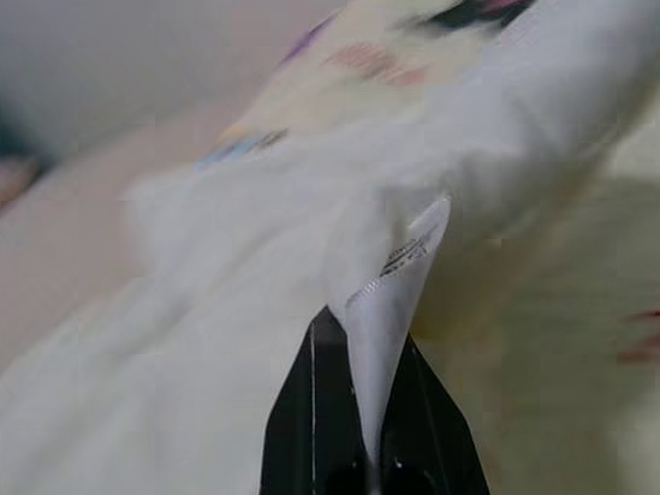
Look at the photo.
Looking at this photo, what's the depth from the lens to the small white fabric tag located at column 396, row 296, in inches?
Looks like 3.0 in.

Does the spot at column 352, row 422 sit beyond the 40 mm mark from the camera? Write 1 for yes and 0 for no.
1

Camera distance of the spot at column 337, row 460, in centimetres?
Depth: 6.5 cm.

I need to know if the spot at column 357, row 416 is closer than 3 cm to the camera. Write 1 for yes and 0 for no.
0

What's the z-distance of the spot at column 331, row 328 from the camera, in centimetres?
It's roughly 8.1 cm from the lens.

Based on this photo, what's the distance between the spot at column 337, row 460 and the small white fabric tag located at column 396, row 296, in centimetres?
They're about 2.6 cm apart.

